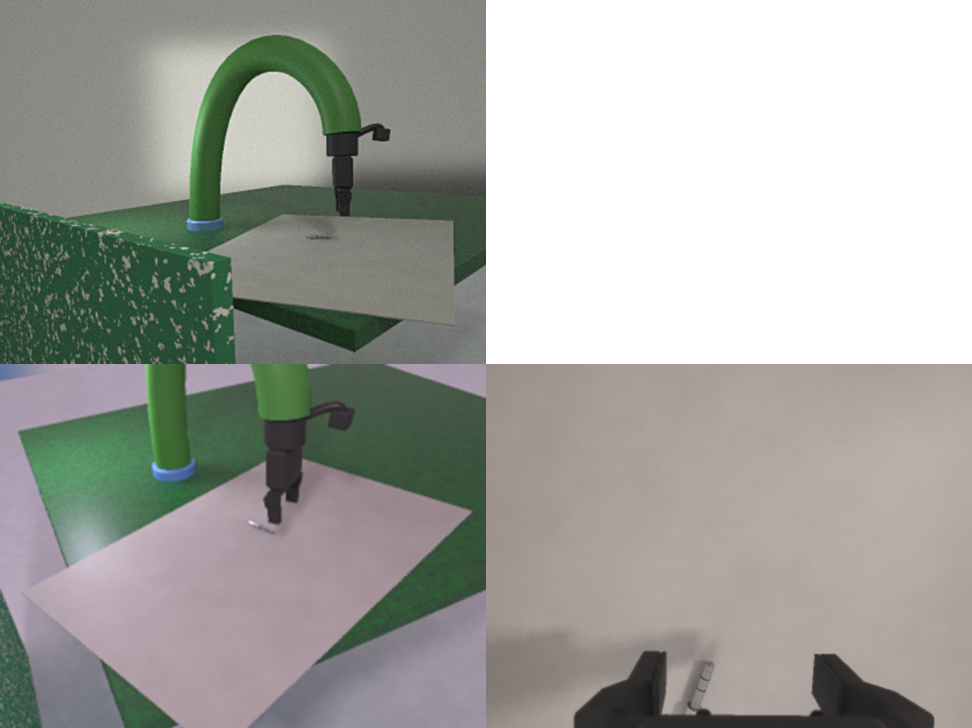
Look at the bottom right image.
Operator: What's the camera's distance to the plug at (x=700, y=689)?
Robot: It's 20.3 centimetres away.
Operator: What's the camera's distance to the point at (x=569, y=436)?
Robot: It's 17.9 centimetres away.
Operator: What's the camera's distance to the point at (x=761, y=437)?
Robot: It's 19.3 centimetres away.
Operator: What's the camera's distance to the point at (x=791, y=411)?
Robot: It's 19.3 centimetres away.
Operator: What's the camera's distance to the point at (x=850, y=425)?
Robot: It's 19.8 centimetres away.
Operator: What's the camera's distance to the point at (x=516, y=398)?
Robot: It's 17.3 centimetres away.
